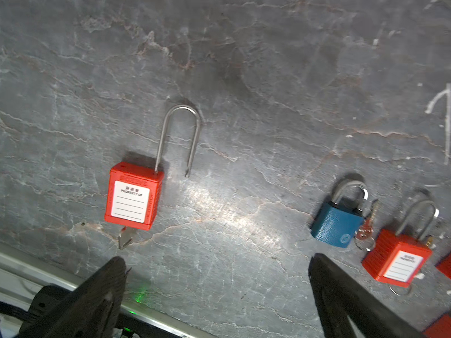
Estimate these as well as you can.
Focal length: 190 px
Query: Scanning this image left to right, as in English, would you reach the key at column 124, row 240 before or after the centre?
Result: before
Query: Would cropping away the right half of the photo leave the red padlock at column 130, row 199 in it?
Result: yes
